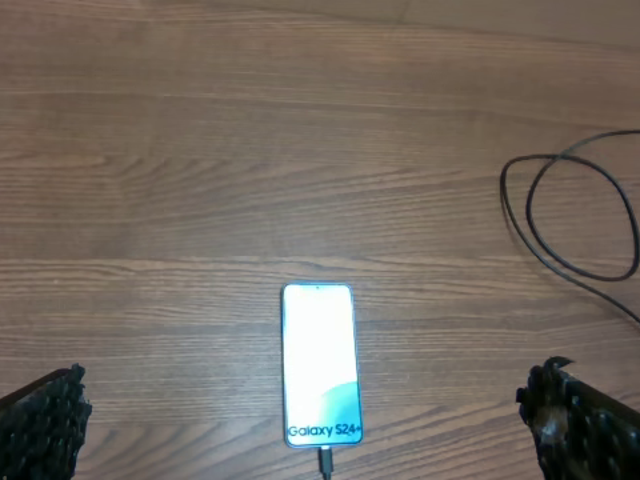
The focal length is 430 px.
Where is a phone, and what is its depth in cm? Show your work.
Position in the image: (323, 406)
Edges: (319, 283), (324, 446)
Apparent span = sqrt((324 - 319)**2 + (446 - 283)**2) = 163 px
Real span ~ 15.8 cm
Depth = focal length * real span / apparent span = 430 * 15.8 / 163 = 41.7 cm
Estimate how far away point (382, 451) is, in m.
0.421
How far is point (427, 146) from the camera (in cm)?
57.1
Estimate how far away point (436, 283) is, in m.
0.499
